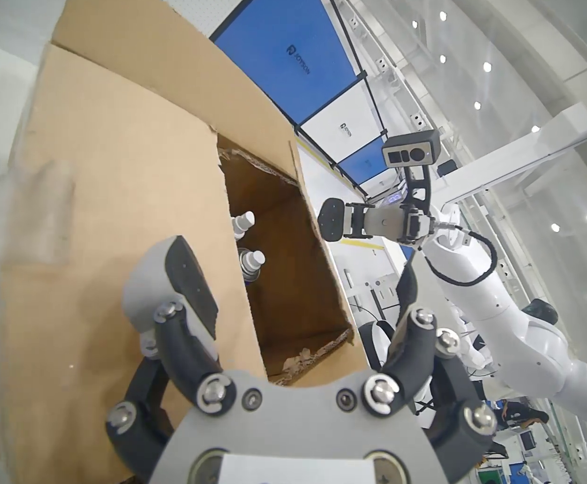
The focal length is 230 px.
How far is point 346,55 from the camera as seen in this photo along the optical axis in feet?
7.74

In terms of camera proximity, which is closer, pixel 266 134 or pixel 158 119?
pixel 158 119

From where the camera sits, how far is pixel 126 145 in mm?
132

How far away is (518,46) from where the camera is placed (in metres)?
3.35

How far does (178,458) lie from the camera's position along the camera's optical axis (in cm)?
4.8

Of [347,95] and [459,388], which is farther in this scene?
[347,95]

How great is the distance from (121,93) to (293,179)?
8.99 inches

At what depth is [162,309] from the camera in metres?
0.08

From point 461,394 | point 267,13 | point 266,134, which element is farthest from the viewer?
point 267,13

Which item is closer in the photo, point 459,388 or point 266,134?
point 459,388

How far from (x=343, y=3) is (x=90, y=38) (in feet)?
22.53

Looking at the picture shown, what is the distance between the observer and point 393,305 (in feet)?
9.81

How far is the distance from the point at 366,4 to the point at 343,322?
22.721 feet

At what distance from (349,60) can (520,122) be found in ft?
14.75

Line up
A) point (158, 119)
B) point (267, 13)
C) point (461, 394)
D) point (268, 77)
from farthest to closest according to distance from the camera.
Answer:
1. point (268, 77)
2. point (267, 13)
3. point (158, 119)
4. point (461, 394)

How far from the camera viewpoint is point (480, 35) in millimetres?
3939

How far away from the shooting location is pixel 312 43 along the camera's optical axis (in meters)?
2.13

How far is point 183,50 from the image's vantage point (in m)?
0.21

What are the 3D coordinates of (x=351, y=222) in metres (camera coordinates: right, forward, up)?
(0.081, 0.310, 0.027)

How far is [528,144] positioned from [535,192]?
1.78 metres

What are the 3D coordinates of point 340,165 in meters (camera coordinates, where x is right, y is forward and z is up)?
(0.909, 4.308, 1.489)

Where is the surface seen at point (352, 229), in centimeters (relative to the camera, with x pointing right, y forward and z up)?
(8.2, 31.1, 1.8)

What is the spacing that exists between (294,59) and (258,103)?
8.413ft
